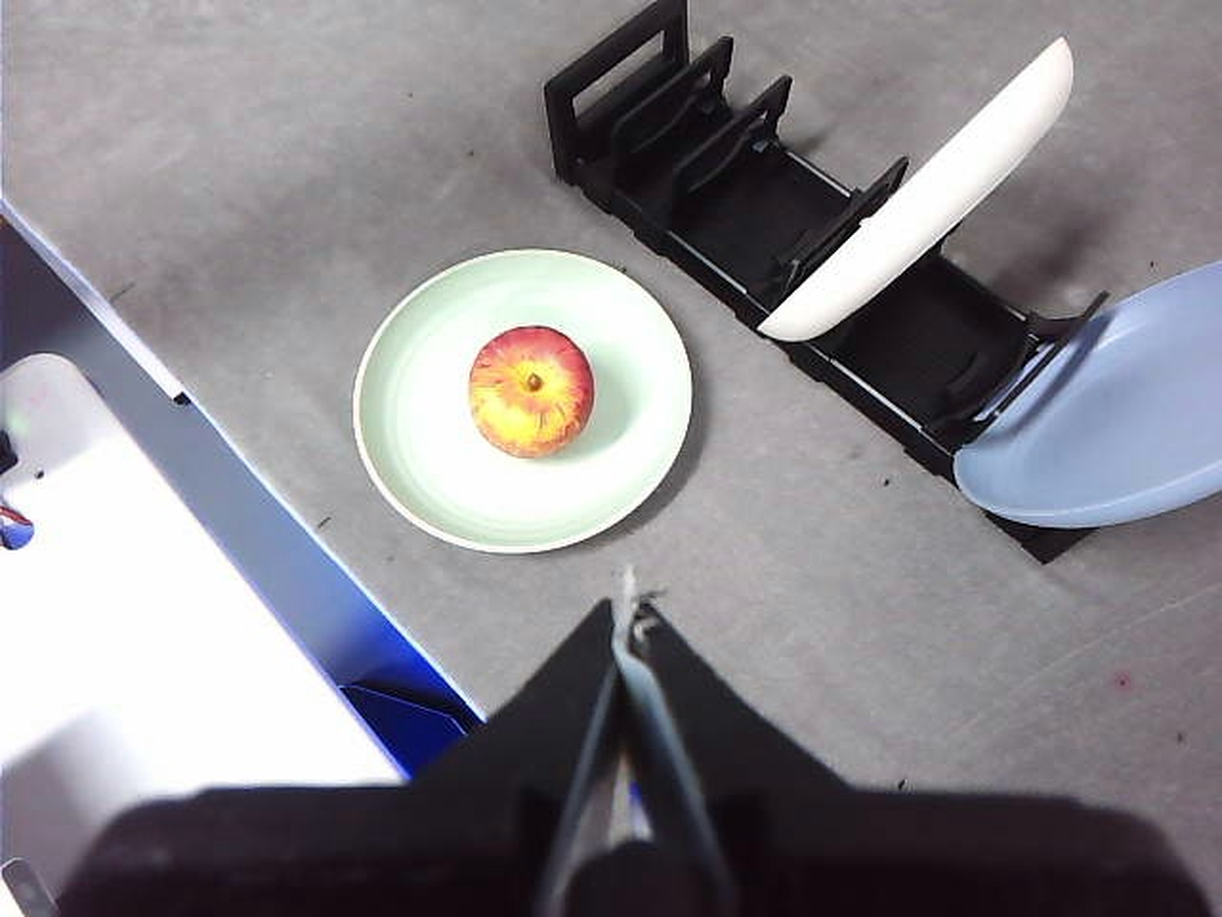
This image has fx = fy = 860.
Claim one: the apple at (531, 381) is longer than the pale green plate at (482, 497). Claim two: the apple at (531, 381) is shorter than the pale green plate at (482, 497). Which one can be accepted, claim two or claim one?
claim two
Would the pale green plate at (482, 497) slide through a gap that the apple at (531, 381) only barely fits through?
no
